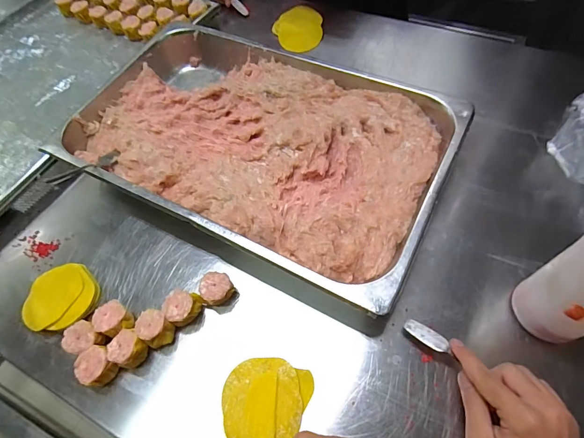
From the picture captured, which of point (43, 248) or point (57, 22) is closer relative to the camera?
point (43, 248)

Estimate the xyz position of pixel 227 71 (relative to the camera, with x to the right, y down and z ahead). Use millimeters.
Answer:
(-115, -264, 638)

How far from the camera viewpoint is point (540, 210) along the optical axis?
478mm

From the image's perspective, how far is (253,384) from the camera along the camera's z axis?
382 millimetres

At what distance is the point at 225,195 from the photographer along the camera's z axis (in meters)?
0.457

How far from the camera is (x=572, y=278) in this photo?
31.8 centimetres

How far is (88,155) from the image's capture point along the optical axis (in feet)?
1.625

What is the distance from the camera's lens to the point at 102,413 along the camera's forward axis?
0.385 m

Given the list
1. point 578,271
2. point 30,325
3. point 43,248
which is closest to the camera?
point 578,271

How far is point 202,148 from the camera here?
1.762ft

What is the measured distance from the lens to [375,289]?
0.365 metres

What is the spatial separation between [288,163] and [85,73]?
1.597 feet

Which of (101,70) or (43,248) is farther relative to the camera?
(101,70)

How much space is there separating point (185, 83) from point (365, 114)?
34.5 cm

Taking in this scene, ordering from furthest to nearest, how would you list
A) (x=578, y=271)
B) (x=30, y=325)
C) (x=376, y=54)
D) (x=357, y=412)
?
(x=376, y=54) → (x=30, y=325) → (x=357, y=412) → (x=578, y=271)

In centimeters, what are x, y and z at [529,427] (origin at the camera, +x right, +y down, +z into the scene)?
(19.1, 16.7, 28.7)

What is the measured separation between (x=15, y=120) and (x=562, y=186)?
902 millimetres

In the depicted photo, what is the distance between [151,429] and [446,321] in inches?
13.57

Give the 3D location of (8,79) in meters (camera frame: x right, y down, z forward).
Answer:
(-0.552, -0.272, 0.694)

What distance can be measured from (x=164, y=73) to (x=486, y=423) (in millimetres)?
680

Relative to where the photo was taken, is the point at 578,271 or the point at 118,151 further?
the point at 118,151

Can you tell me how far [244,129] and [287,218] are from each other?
0.613ft

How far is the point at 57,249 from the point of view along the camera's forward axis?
1.653 ft
